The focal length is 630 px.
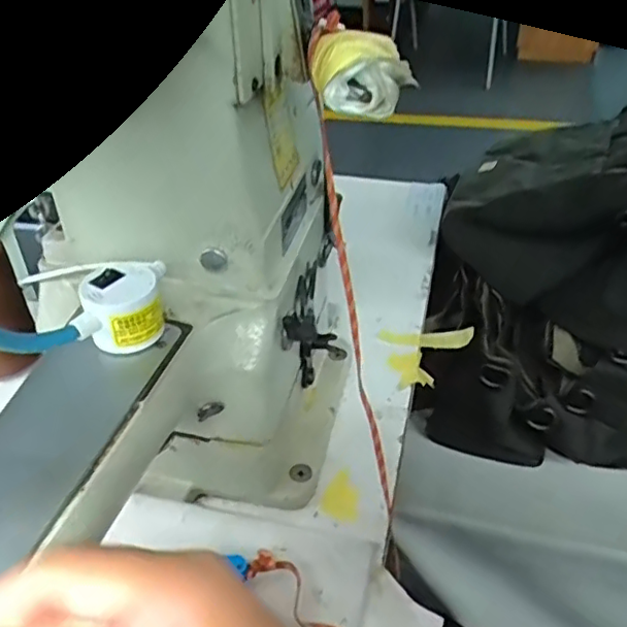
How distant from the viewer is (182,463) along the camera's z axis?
412 millimetres

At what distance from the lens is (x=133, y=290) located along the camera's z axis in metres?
0.297

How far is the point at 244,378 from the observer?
1.155ft

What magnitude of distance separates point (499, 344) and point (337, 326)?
164mm

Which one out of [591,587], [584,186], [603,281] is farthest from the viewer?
[591,587]

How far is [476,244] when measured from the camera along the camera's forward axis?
1.932 ft

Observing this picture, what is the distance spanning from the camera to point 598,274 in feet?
1.790

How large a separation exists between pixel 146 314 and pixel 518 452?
488 millimetres

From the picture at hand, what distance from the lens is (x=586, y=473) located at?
2.253ft

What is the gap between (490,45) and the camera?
2.390m

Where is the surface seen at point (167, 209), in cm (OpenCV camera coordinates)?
(-7.6, -5.4, 33.0)

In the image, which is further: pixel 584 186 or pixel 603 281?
pixel 603 281

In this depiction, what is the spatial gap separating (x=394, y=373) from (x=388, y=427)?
0.049 meters

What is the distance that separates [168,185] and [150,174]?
0.037ft

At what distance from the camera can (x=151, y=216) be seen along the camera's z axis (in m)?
0.335

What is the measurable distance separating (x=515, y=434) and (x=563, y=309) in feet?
0.461

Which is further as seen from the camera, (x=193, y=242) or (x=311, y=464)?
(x=311, y=464)

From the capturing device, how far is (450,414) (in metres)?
0.666

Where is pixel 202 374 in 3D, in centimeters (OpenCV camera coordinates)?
(-5.9, 3.3, 33.9)

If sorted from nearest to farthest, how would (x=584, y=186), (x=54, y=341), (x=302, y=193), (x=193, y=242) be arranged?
(x=54, y=341)
(x=193, y=242)
(x=302, y=193)
(x=584, y=186)

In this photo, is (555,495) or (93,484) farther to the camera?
(555,495)

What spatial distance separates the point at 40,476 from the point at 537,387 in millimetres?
499

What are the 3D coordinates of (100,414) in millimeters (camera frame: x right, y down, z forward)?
(-96, 45, 286)
